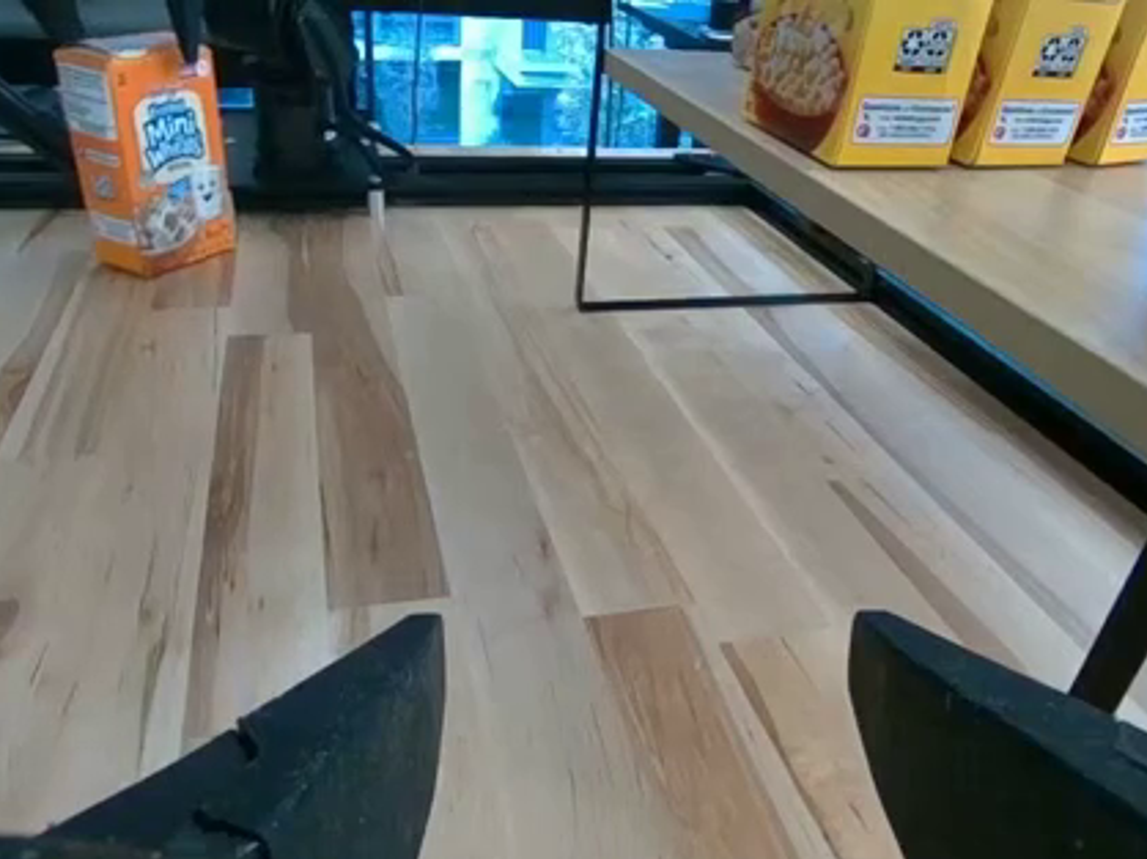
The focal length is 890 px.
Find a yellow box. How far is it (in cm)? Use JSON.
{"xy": [860, 59], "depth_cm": 26.9}
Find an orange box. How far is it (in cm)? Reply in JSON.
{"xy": [138, 97], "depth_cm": 49.1}
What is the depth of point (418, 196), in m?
0.695
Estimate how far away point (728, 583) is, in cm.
34.2
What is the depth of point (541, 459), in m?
0.404
